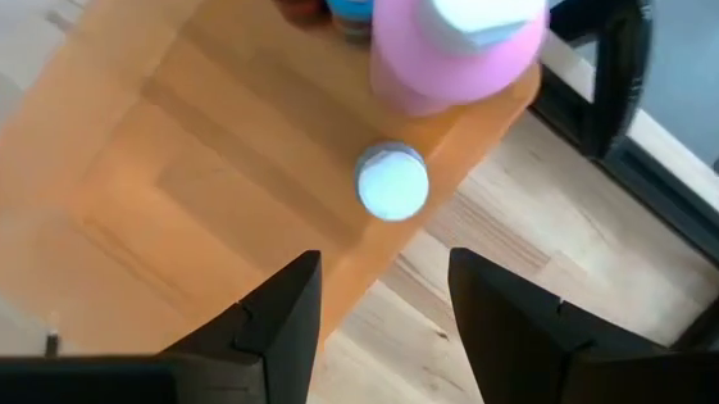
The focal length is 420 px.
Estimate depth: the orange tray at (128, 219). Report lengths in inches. Roughly 10.6 in from the viewpoint.
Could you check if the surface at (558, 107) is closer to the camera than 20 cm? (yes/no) No.
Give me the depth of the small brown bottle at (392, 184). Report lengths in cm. Somewhere near 16.5 cm.
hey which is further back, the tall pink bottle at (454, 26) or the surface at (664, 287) The surface at (664, 287) lies farther out.
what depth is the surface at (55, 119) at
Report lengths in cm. Somewhere near 21.6 cm.
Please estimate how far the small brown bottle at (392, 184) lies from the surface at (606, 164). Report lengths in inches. My estimate is 6.0 in.
